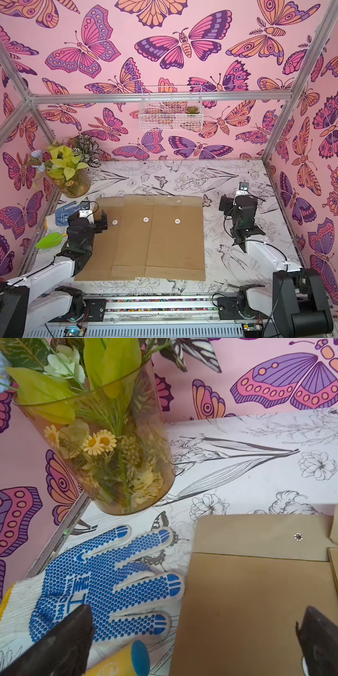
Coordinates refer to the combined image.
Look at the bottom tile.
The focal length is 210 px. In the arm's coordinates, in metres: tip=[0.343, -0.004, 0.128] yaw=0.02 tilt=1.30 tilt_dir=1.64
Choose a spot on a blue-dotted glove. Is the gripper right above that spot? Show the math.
Blue-dotted glove: at (108, 583)
Where the gripper would land: (220, 673)
Offset right in the image ≈ -0.120 m
Offset up in the image ≈ 0.078 m
Image right, in the arm's axes = (cos(yaw), sin(yaw)) = (cos(0.02), sin(0.02)) = (1.000, 0.020)
Image up, in the arm's axes = (-sin(yaw), cos(yaw)) = (-0.020, 1.000)
Move = offset right × image right + offset up × image up = -0.120 × (1.000, 0.020) + 0.078 × (-0.020, 1.000) = (-0.122, 0.076) m
Target = tip + move = (0.343, -0.004) + (-0.122, 0.076) = (0.221, 0.072) m
Distance to move = √((-0.122)² + 0.076²) = 0.144 m
Lined up (within 0.02 m)? 0.144 ≥ 0.02, so no
